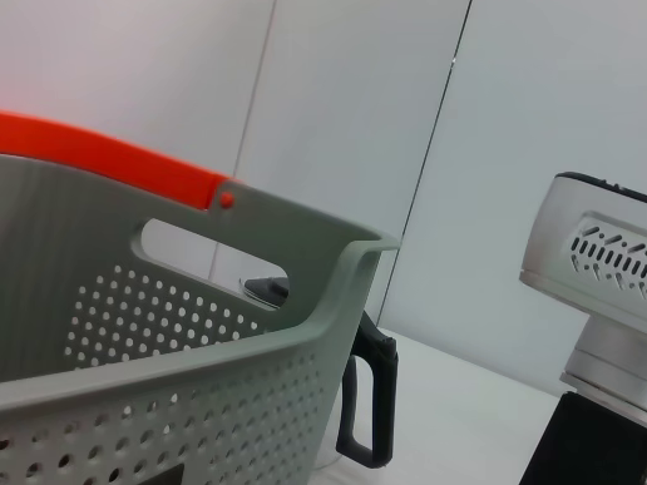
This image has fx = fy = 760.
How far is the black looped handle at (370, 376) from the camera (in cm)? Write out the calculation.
Real span ~ 9.7 cm
Edges: (363, 464), (375, 326)
Span in pixels = sqrt((375 - 363)**2 + (464 - 326)**2) = 139 px
Distance from the camera = focal length * real span / span in pixels = 760 * 9.7 / 139 = 53.0 cm
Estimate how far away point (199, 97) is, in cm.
58.4
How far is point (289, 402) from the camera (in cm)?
32.3
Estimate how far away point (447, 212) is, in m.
0.948
